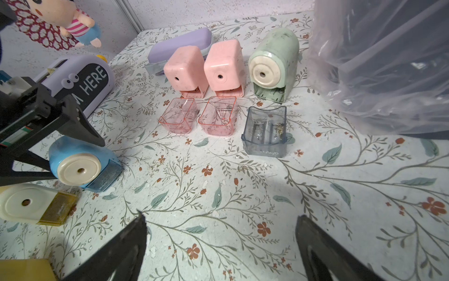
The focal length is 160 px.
Q1. how much do i slide the jaws over and up or down so they're lined up on the green sharpener located at 273,60
A1. right by 3 in; up by 3 in

Q2. What lateral offset separates the blue pencil sharpener located at 85,165 from the gripper's fingertips?
A2. left by 8 in

Q3. Does the extended centerline of the gripper come within 1.2 in of the pink sharpener located at 223,64? Answer yes or no.
A3. no

